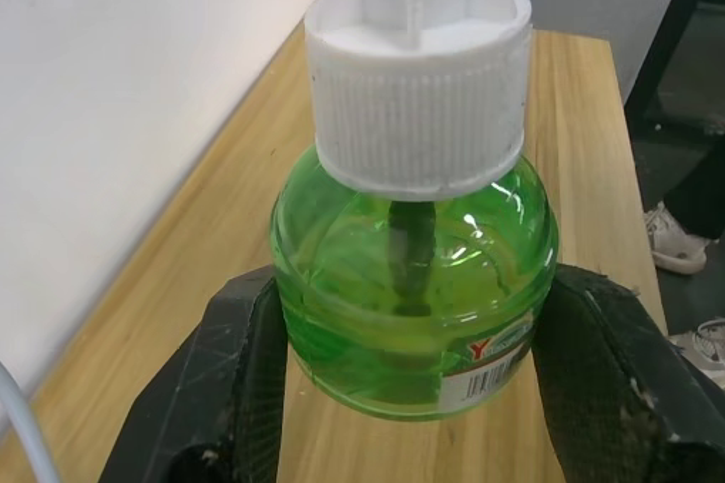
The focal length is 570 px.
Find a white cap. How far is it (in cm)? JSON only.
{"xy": [420, 29], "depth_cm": 5.8}
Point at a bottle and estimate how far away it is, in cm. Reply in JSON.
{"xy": [413, 231], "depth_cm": 7.1}
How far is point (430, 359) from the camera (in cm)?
7.6
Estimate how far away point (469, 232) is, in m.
0.072
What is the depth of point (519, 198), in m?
0.076
